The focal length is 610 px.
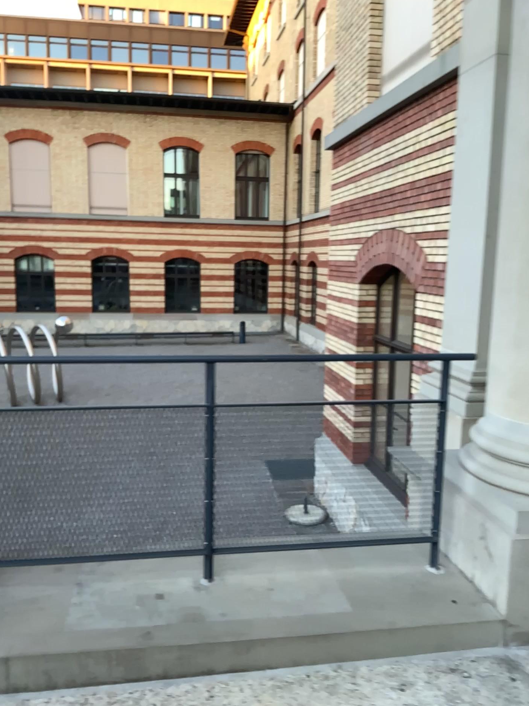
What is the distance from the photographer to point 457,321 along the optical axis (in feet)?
15.1

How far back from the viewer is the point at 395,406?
9.08ft

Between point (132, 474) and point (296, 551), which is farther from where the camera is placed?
point (296, 551)

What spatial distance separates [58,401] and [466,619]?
1.89m

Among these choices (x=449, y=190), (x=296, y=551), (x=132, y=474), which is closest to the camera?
(x=132, y=474)

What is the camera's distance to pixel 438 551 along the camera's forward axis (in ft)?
9.63

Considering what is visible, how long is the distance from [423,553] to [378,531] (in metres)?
0.29

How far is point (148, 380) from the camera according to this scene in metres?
2.59

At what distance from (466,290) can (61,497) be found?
3.23 metres

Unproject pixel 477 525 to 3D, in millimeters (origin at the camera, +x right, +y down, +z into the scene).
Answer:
(973, 788, 2797)

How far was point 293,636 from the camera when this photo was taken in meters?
2.42

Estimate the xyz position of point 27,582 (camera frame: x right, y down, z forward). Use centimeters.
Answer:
(-103, 99, 266)

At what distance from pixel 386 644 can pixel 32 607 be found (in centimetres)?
143

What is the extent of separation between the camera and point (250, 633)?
2.39 metres

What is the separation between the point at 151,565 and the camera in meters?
2.82

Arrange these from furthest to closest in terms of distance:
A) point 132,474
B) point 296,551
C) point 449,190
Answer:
1. point 449,190
2. point 296,551
3. point 132,474

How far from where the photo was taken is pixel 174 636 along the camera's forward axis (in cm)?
233

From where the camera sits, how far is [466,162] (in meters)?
4.47

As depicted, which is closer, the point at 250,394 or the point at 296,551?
the point at 250,394

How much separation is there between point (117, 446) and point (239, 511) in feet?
2.03

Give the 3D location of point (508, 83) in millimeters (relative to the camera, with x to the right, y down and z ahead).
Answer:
(1059, -1168, 2628)

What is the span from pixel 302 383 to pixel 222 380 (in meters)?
0.35

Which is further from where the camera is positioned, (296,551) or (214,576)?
(296,551)
